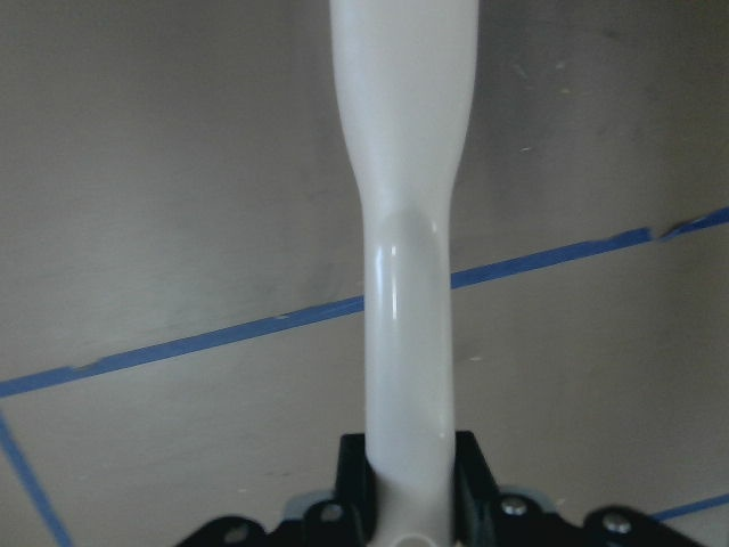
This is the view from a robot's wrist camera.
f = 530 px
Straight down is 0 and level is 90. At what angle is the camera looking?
23 degrees
